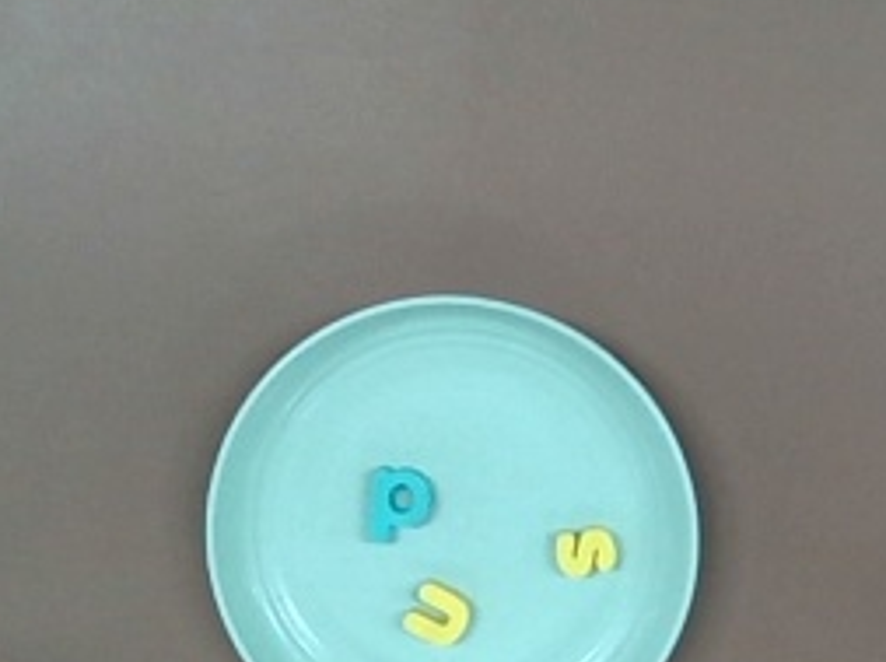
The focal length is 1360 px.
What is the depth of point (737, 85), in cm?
53.7
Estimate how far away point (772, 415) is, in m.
0.557
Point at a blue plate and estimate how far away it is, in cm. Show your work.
Position in the image: (450, 509)
Endpoints: (208, 537), (698, 537)
Apparent size = 698 - 208 = 490 px
True size ≈ 19.8 cm
Depth = focal length * true size / apparent size = 1360 * 19.8 / 490 = 55.0 cm
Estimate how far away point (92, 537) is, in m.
0.579
